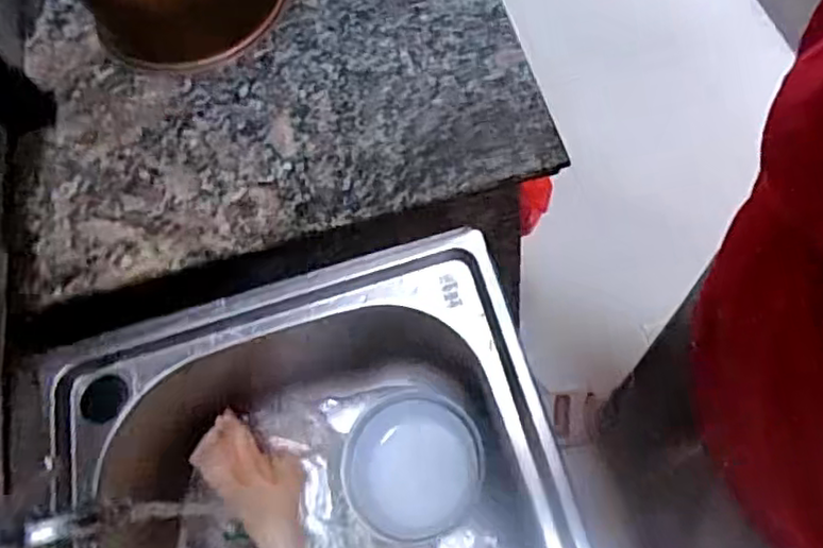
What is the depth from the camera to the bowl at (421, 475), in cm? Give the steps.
Edges: (411, 388), (411, 543)
True size across the line of sight ≈ 14.3 cm
Size in pixels = 543 - 388 = 155 px
Focal length ≈ 690 px
Distance from the camera = focal length · true size / size in pixels = 690 · 14.3 / 155 = 63.7 cm
